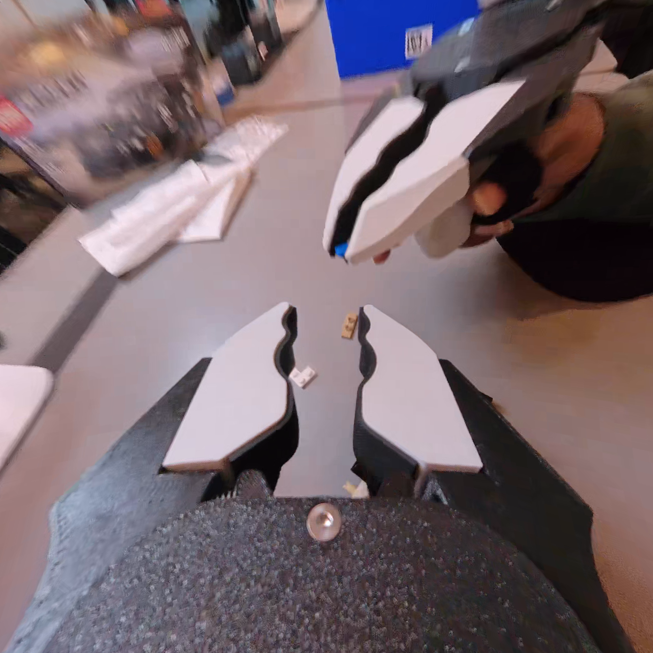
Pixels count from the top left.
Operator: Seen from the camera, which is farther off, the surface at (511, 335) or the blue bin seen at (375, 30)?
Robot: The blue bin seen at (375, 30).
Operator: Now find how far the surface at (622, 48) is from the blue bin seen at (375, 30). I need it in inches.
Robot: 18.4 inches.
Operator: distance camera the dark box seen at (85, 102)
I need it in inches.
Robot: 13.9 inches.
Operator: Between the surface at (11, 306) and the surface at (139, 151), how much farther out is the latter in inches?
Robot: 3.1 inches.
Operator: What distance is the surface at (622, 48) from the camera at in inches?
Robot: 20.0 inches.
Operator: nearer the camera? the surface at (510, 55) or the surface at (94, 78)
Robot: The surface at (510, 55).
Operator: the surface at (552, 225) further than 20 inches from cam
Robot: Nope.
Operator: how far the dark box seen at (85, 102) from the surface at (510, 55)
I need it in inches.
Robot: 18.6 inches.
